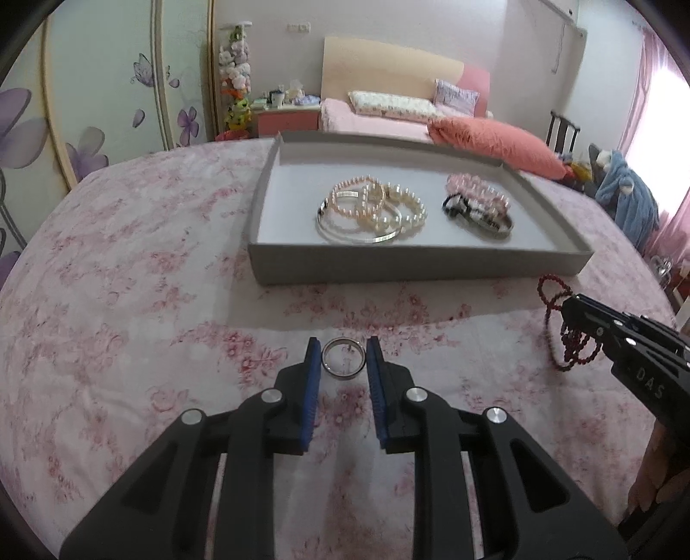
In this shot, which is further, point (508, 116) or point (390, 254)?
point (508, 116)

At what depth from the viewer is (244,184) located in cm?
24.9

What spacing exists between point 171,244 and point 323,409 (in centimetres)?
17.5

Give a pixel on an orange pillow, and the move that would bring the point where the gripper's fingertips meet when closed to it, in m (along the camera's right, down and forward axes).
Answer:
(496,144), offset (0.720, -0.679, 0.850)

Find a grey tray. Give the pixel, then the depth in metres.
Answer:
[414,263], 0.165 metres

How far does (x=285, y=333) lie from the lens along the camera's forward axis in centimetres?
14.6

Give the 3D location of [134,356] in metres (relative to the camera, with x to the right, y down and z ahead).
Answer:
(-0.127, 0.046, 0.119)

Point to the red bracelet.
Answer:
(569, 340)

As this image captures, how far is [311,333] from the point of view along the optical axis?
0.483 feet

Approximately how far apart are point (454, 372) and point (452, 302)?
53mm

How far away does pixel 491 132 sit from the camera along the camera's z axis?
3.285 ft

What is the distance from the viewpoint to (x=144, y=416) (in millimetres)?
98

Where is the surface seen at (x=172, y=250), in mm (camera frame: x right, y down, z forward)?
(-138, -25, 180)

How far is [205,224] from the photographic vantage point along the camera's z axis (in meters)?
0.20

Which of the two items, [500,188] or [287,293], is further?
[500,188]

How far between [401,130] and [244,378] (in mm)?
1607

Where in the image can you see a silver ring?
(344, 359)

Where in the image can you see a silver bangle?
[373,209]

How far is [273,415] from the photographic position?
0.07 m

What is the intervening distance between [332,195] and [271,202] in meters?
0.06

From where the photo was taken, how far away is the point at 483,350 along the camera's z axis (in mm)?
148

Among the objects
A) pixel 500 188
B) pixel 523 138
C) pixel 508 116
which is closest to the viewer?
pixel 500 188

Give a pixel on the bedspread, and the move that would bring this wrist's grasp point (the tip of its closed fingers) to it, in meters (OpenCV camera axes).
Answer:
(130,280), offset (-0.165, -0.035, 0.024)
